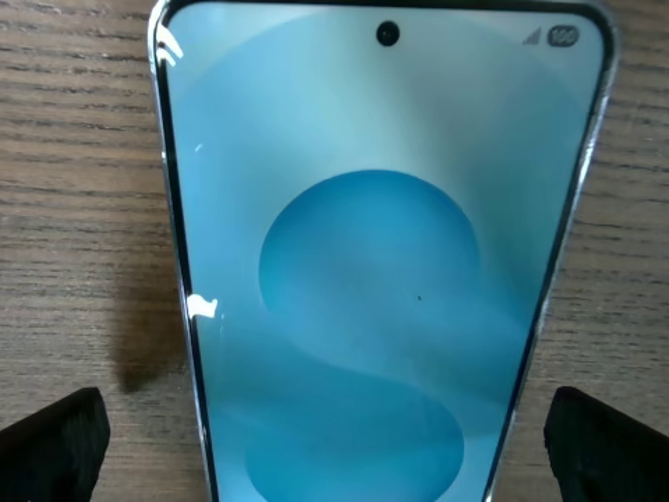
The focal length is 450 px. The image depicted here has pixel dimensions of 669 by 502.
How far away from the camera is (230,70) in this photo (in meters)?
0.07

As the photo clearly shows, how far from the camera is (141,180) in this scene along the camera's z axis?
0.08 m

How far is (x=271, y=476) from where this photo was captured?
0.363 feet

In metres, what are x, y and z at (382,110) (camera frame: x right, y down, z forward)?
(0.008, -0.023, 0.074)

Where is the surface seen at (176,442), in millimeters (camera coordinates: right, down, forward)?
(-40, 49, 113)

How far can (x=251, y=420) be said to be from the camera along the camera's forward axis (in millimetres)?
103

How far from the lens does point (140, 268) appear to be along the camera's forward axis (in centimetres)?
9.2

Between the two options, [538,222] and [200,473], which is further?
[200,473]

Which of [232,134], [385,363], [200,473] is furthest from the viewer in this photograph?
[200,473]

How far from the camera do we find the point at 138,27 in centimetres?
7.4

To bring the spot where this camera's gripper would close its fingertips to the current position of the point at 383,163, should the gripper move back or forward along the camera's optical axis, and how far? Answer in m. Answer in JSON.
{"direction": "back", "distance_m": 0.017}

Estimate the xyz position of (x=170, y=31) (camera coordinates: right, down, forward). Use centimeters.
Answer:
(-2.5, -3.4, 6.9)

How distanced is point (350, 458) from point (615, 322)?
0.07 m

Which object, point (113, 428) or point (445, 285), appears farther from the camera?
point (113, 428)

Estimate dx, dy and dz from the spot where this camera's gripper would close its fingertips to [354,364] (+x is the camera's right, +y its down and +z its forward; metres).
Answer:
(0.006, -0.010, 0.001)

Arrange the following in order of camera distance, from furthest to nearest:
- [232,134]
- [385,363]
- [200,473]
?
[200,473] > [385,363] > [232,134]

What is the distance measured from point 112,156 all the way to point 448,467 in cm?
10.4

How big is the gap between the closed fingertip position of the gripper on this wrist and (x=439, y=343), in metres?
0.03

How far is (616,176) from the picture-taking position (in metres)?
0.09

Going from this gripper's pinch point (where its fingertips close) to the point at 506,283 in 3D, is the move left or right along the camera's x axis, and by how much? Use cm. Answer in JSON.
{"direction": "right", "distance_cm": 3.7}

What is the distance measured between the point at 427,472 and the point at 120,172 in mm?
98

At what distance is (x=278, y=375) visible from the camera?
0.319 feet

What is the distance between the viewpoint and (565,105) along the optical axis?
0.08 m

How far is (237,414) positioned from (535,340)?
7.0 centimetres
